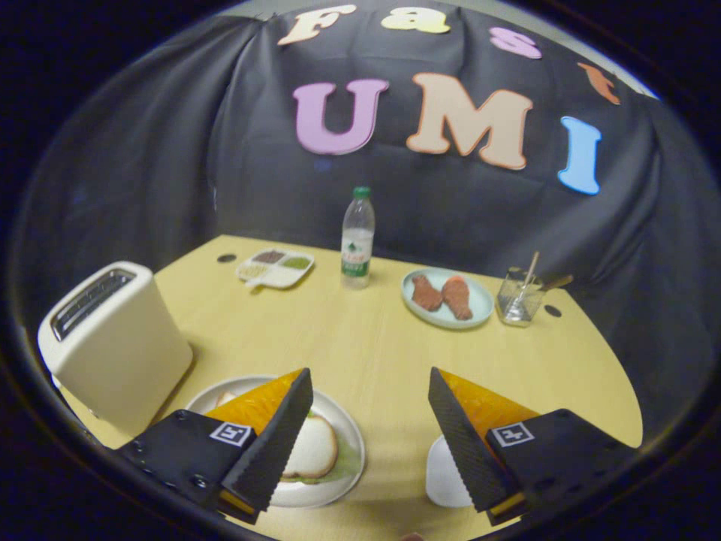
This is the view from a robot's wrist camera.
farther object (the spot at pixel (307, 332) | the white plate located at (344, 420))	spot at pixel (307, 332)
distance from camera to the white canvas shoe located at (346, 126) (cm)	Not in the image
camera depth of the table located at (360, 353) (cm)	36.4
Euclidean the spot at pixel (481, 440)–the spot at pixel (571, 334) (cm)	60.2
